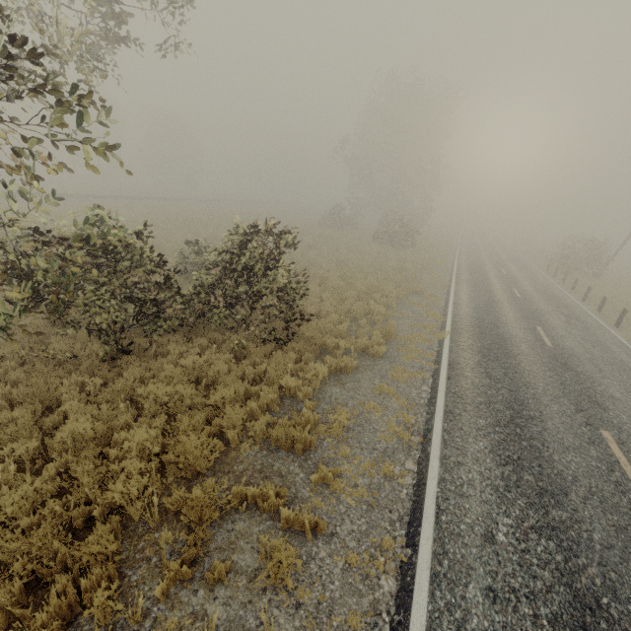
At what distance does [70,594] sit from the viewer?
3480 millimetres

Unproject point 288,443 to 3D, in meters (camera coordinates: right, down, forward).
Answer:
(-0.51, 2.39, 5.90)

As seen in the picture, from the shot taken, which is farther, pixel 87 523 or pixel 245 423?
pixel 245 423

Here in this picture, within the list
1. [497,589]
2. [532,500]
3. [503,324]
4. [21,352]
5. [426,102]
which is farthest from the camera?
[426,102]

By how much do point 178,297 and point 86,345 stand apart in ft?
8.69

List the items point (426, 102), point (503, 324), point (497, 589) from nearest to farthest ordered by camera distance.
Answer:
point (497, 589) < point (503, 324) < point (426, 102)

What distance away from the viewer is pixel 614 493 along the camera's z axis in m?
5.74

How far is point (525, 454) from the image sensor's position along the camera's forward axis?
6441 millimetres

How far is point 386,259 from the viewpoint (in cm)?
2327

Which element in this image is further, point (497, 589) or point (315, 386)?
point (315, 386)

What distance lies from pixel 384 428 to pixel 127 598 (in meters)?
5.02

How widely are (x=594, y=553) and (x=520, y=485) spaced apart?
47.3 inches

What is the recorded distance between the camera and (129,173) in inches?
170

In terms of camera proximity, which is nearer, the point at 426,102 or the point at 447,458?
the point at 447,458

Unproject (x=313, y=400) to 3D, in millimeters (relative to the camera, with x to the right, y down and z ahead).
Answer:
(-59, 2043, 7559)

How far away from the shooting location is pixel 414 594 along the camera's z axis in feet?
13.1

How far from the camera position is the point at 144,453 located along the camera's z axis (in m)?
5.55

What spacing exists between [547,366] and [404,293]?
7.24 meters

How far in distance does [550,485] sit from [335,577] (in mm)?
4327

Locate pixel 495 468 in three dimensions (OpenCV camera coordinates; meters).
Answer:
(3.42, 2.92, 6.00)
